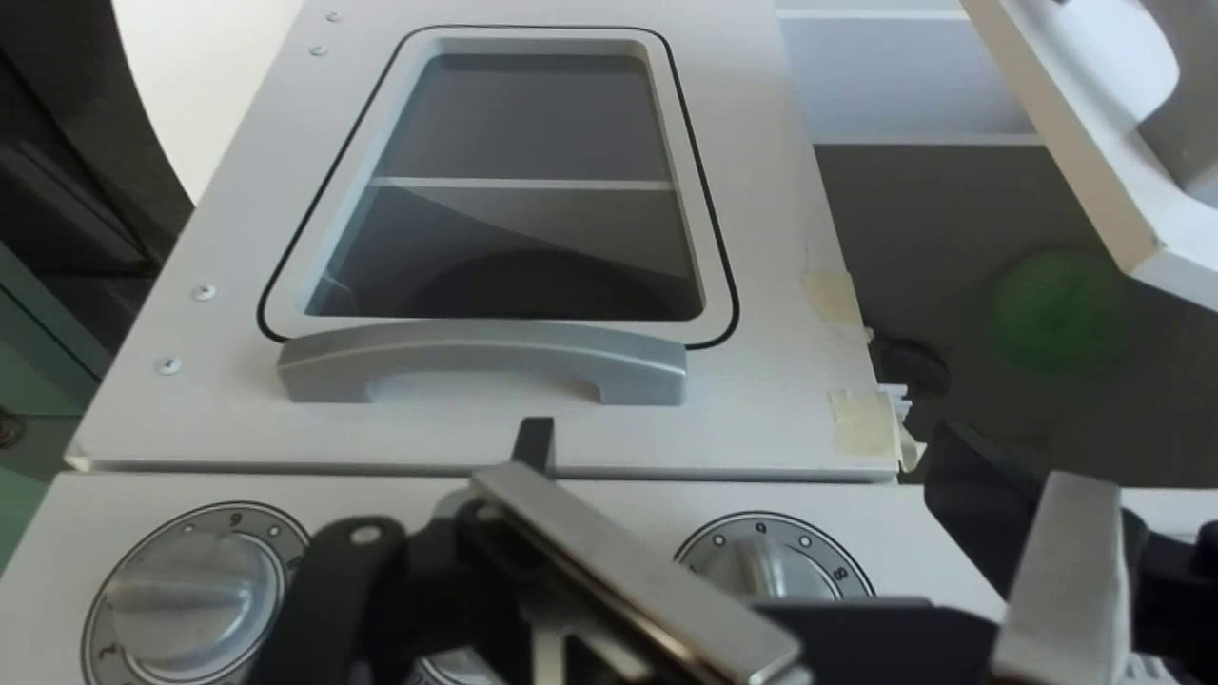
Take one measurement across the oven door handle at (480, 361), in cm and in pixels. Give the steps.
Physical size ≈ 12.3 cm
Edge pixels: (278, 360), (686, 364)
Size in the image = √((686 − 278)² + (364 − 360)²) = 408 px
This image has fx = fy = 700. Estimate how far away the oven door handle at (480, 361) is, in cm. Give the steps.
Distance = focal length × physical size / size in the image = 700 × 12.3 / 408 = 21.1 cm
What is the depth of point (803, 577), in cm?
18.5
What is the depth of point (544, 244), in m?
0.333
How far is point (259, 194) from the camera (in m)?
0.283
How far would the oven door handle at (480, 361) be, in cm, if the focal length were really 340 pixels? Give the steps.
Distance = focal length × physical size / size in the image = 340 × 12.3 / 408 = 10.2 cm
